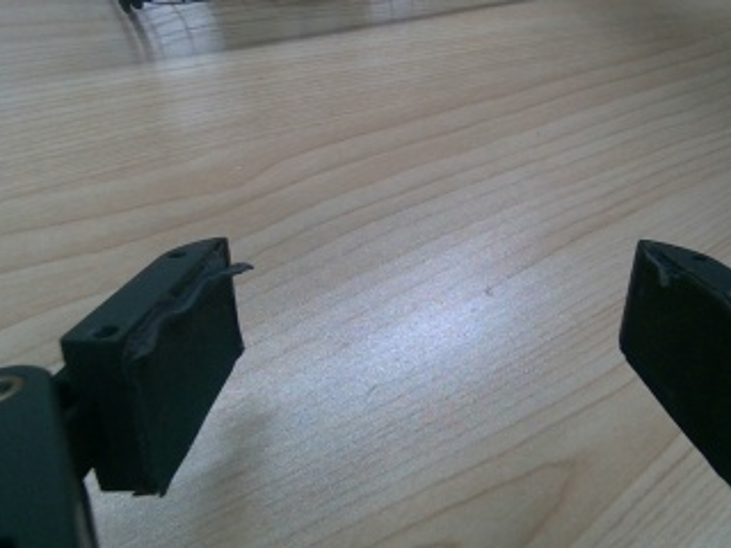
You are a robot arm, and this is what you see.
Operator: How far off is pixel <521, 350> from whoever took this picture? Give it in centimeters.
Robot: 14.7 cm
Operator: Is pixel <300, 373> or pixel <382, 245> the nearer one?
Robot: Pixel <300, 373>
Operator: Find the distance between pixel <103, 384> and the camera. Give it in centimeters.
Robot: 7.0 cm
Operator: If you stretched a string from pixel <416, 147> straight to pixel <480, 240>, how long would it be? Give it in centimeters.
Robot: 4.6 cm
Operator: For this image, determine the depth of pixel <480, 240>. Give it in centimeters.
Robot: 16.7 cm
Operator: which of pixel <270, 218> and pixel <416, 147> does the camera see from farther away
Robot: Pixel <416, 147>
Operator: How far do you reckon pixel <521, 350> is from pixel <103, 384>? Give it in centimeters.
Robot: 11.3 cm
